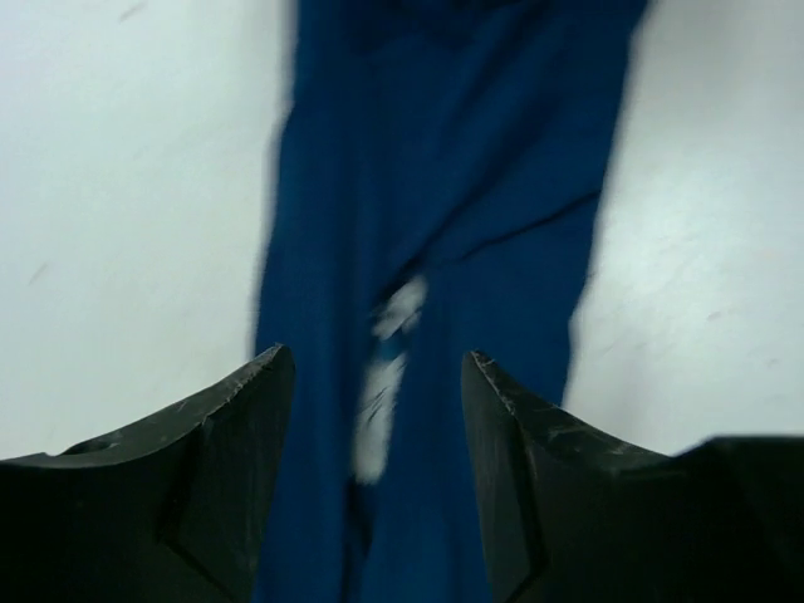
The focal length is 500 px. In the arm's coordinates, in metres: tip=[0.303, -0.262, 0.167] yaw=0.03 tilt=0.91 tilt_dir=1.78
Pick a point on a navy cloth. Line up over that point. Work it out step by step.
Navy cloth: at (445, 150)
Spot straight below the gripper: (439, 335)
Gap right in the picture ≈ 0.004 m
Gap up in the picture ≈ 0.106 m
Picture right, in the arm's axes = (cos(yaw), sin(yaw)) = (cos(0.03), sin(0.03)) = (1.000, 0.030)
Picture up, in the arm's axes = (-sin(yaw), cos(yaw)) = (-0.030, 1.000)
Move = gap right · picture right + gap up · picture up = 0.004 · (1.000, 0.030) + 0.106 · (-0.030, 1.000) = (0.001, 0.106) m
Target = tip + move = (0.303, -0.262) + (0.001, 0.106) = (0.304, -0.156) m
Length of the move = √(0.001² + 0.106²) = 0.106 m
Lined up to begin with (within 0.02 m)? 0.106 ≥ 0.02, so no
